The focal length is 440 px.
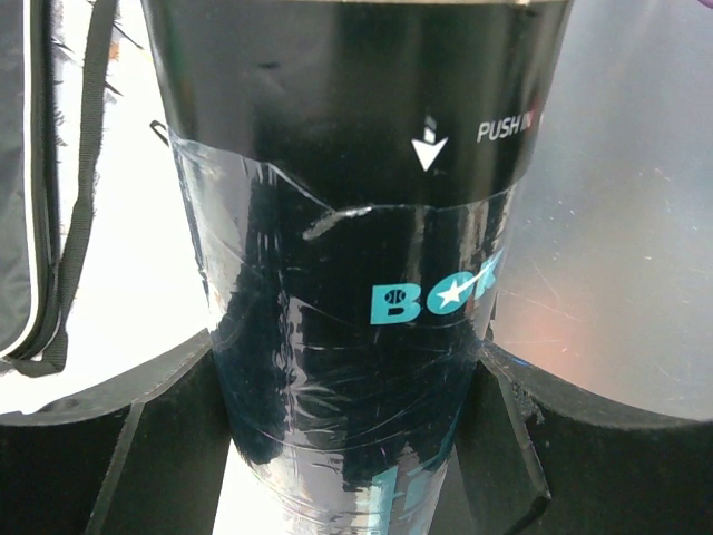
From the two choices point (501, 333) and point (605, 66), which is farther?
point (605, 66)

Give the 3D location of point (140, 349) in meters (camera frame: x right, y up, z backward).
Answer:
(-0.166, -0.062, -0.348)

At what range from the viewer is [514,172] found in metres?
0.072

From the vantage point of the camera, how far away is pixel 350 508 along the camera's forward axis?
0.370 ft

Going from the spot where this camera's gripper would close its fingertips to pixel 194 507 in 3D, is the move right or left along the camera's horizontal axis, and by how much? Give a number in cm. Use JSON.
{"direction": "left", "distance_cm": 3.5}

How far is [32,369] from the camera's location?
0.322 m

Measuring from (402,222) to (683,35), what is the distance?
2.192 feet

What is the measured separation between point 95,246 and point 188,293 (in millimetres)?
87

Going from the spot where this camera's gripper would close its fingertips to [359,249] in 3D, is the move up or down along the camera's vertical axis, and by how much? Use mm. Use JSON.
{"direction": "up", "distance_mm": 21}

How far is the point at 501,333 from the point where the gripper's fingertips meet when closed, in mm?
288

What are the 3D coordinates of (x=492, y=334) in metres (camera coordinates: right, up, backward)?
(0.132, -0.057, -0.396)

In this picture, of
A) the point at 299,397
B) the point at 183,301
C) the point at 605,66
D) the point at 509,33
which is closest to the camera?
the point at 509,33

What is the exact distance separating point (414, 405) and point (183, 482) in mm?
54

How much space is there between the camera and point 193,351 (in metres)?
0.108

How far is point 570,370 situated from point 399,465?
35.4 cm

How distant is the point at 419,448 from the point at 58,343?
336mm

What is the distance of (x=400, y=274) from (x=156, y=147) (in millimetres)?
385

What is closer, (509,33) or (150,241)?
(509,33)

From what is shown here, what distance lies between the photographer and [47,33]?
38.0 cm

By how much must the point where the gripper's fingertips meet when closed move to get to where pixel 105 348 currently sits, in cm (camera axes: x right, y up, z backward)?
(-19.1, -4.3, -19.5)

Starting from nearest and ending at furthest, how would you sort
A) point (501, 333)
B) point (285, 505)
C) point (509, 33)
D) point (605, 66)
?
point (509, 33)
point (285, 505)
point (501, 333)
point (605, 66)

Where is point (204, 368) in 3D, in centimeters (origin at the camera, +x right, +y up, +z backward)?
(-3.6, -2.4, -10.8)

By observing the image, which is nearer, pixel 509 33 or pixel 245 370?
pixel 509 33

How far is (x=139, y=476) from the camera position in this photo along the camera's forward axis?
0.075m

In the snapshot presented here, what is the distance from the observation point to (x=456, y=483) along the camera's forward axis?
0.359m

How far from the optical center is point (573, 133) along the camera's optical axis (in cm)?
46.4

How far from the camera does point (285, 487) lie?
0.113 metres
